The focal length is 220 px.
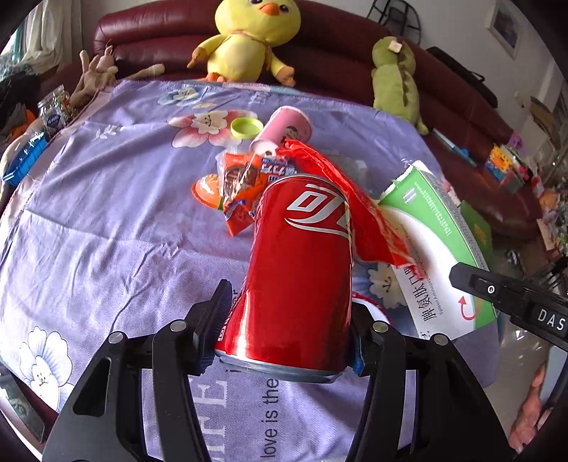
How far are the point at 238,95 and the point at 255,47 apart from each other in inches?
12.81

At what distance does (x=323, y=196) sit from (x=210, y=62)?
784 mm

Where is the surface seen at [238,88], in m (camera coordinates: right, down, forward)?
(-0.099, -0.366, 0.470)

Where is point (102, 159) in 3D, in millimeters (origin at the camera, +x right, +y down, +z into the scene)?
(-283, -116, 255)

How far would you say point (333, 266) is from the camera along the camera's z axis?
85 mm

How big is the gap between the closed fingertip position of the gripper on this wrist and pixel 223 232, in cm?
11.7

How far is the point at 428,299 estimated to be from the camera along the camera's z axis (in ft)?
0.493

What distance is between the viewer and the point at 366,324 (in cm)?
7.7

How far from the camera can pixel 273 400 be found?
0.144 metres

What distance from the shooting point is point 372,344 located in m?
0.068

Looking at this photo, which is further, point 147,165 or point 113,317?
point 147,165

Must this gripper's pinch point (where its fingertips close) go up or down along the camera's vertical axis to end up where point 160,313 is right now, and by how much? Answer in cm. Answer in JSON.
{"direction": "down", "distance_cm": 3.9}

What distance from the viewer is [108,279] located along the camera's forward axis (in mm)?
170

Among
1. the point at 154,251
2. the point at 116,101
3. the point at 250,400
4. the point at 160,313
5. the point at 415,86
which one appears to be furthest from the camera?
the point at 415,86

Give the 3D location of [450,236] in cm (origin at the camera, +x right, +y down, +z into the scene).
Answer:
(14.3, 0.5, 13.8)

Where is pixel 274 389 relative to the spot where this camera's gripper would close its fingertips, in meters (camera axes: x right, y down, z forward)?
(-0.002, 0.100, 0.020)

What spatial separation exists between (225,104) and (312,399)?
1.707 feet

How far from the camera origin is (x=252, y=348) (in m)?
0.065

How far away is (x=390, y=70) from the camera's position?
641 millimetres

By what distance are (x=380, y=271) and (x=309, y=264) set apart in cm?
19.6

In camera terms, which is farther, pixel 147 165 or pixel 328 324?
pixel 147 165

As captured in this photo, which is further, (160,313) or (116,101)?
(116,101)

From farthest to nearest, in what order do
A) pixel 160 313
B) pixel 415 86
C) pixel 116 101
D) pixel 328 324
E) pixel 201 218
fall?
1. pixel 415 86
2. pixel 116 101
3. pixel 201 218
4. pixel 160 313
5. pixel 328 324

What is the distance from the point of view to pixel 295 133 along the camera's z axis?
0.277 meters

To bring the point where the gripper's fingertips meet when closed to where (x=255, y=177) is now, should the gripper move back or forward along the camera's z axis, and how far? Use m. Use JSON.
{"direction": "forward", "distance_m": 0.067}

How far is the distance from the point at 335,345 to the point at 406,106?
92.7 cm

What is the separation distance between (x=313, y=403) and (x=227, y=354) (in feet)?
0.462
